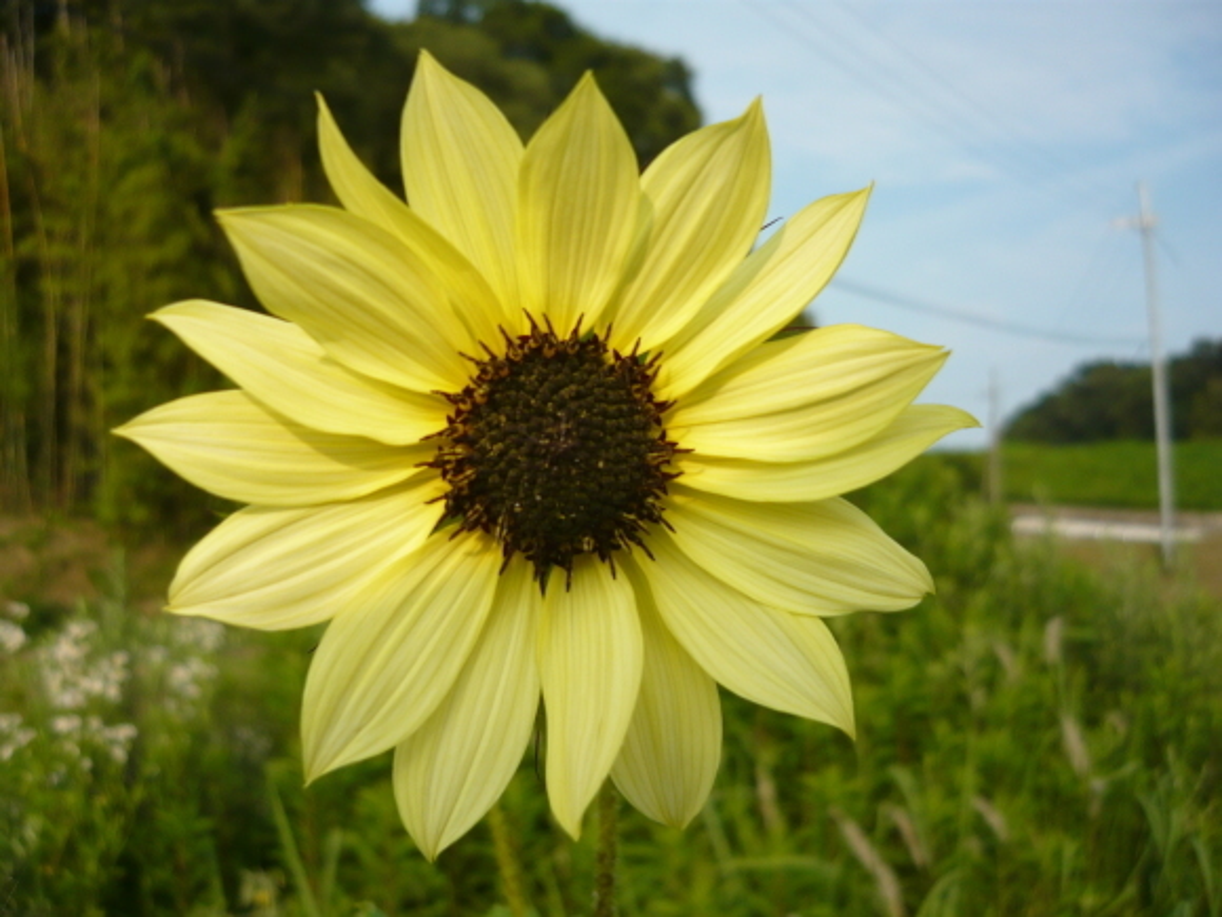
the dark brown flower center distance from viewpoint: 0.226 meters.
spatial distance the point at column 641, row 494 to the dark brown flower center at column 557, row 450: 0.016 meters.
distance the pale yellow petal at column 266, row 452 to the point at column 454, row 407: 0.033 meters.
